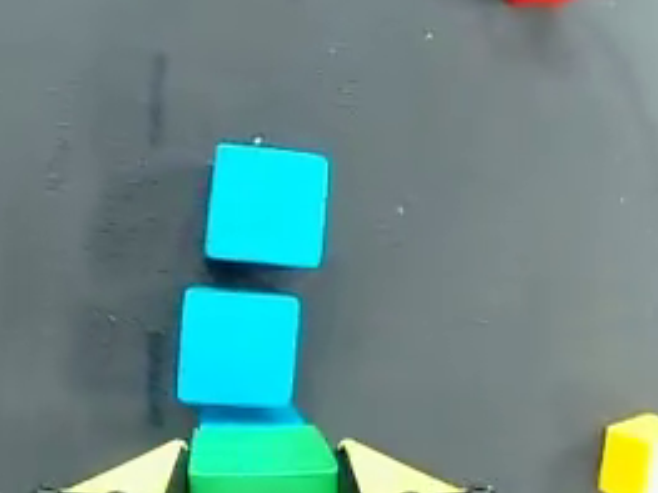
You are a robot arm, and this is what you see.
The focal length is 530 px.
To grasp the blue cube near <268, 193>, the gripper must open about 3.0 cm.
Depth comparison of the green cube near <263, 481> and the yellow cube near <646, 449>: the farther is the yellow cube.
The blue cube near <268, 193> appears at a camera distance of 13.7 cm.
